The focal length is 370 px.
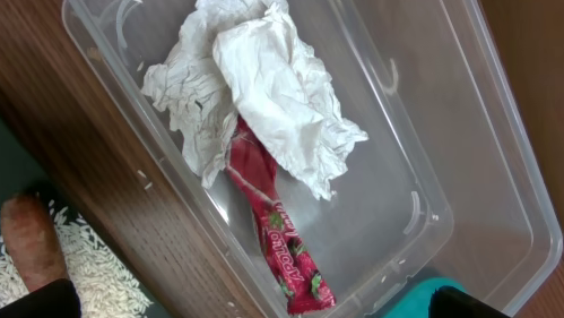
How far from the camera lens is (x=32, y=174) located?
0.214 m

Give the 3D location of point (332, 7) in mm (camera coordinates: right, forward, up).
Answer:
(39, 292, 118)

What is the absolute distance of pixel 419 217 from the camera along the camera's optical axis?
341mm

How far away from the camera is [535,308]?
0.421 m

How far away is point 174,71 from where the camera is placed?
23.3 cm

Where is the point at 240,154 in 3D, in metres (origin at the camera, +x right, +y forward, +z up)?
(-0.028, 0.246, 0.003)

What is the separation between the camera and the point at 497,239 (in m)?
0.296

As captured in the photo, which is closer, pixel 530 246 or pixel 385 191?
pixel 530 246

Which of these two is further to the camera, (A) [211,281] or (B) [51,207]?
(A) [211,281]

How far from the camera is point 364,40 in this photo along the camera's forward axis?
303 mm

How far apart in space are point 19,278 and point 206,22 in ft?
0.650

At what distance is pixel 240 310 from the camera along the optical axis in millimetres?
278

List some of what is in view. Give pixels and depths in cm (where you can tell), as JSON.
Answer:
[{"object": "clear tub", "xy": [458, 136]}, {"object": "crumpled napkin", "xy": [254, 74], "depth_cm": 22.6}]

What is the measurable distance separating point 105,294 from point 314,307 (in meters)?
0.138

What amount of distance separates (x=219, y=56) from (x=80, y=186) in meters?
0.122

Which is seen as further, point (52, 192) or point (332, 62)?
point (332, 62)

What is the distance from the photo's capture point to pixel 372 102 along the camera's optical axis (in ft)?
1.029

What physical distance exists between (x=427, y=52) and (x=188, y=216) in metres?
0.200
